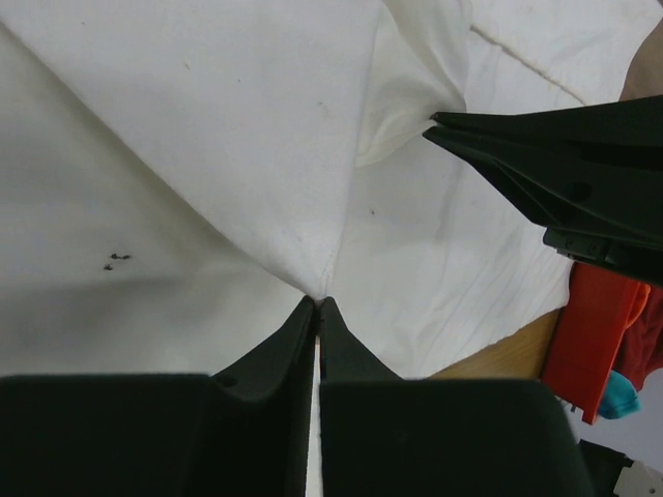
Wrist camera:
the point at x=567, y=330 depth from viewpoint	56 centimeters
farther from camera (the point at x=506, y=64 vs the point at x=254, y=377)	The point at x=506, y=64
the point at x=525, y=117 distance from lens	17 centimeters
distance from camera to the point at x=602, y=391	52 centimeters
